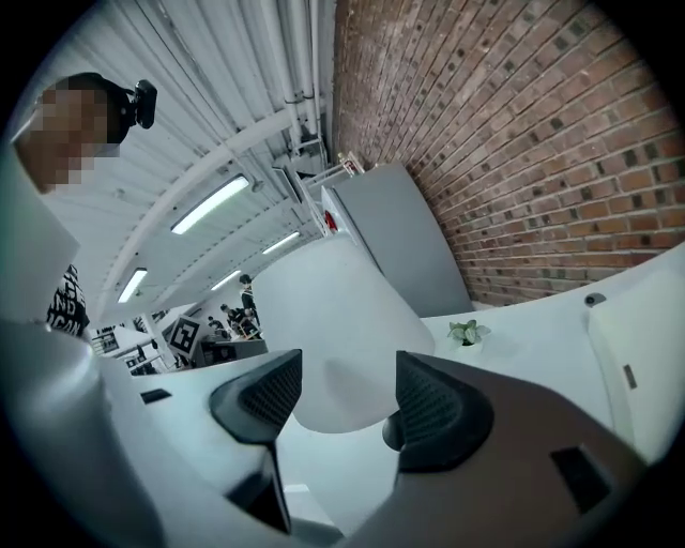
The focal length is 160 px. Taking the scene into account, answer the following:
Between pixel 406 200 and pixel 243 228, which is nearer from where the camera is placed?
pixel 406 200

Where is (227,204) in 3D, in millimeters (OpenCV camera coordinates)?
(-2083, -1201, 2408)

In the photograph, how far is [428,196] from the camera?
98.0 centimetres

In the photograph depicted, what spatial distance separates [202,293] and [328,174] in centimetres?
499.3

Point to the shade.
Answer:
(332, 332)

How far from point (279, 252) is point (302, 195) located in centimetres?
165.8

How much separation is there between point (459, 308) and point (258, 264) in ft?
14.190

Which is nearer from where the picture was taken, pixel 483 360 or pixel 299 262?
pixel 299 262

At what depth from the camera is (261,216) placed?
337.7cm

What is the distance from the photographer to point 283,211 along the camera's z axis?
135.99 inches

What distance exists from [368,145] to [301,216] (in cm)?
288.6

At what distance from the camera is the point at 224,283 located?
4013 millimetres

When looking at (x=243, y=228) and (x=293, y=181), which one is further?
(x=243, y=228)

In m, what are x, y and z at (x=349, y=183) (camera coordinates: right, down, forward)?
(0.034, -0.532, 0.899)

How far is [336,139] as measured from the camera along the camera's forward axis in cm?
172.1

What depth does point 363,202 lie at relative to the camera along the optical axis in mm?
907

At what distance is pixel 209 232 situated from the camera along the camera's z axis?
274.2cm

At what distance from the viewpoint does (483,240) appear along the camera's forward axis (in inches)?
29.02
